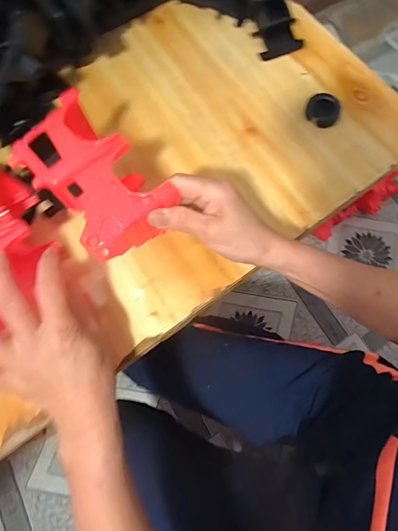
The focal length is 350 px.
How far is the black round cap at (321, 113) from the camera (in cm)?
47.2
